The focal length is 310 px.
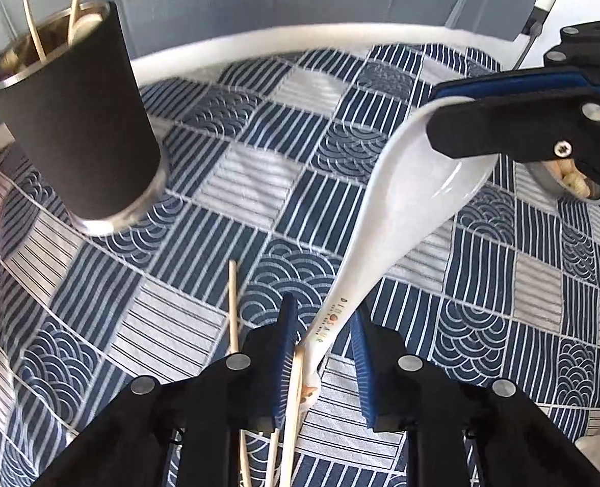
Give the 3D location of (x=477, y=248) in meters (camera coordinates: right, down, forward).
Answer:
(0.164, 0.006, 0.259)

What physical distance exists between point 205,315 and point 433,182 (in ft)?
0.600

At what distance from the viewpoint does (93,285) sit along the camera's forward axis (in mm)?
217

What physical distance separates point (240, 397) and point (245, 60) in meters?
0.389

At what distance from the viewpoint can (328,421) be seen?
0.629 ft

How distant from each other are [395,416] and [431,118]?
3.21 inches

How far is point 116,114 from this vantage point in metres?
0.175

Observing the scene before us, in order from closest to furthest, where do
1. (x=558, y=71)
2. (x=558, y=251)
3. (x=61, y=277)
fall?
(x=558, y=71), (x=61, y=277), (x=558, y=251)

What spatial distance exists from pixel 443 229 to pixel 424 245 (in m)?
0.028

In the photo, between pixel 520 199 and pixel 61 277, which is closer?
pixel 61 277

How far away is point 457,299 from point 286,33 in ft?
1.351

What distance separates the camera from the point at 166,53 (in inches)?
13.77

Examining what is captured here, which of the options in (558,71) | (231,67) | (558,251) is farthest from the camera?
(231,67)

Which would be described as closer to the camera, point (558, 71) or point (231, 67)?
point (558, 71)

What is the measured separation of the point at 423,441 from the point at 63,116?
0.221 m

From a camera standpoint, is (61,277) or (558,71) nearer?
(558,71)

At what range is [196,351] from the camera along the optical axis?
8.13 inches

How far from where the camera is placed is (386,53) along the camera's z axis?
37.9 centimetres

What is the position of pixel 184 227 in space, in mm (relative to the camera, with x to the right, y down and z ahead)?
(-95, -12, 247)

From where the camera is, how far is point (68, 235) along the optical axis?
0.232 meters

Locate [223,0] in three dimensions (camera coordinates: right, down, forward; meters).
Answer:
(-0.107, -0.312, 0.310)

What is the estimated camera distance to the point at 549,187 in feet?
0.936

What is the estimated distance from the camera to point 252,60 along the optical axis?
1.140ft
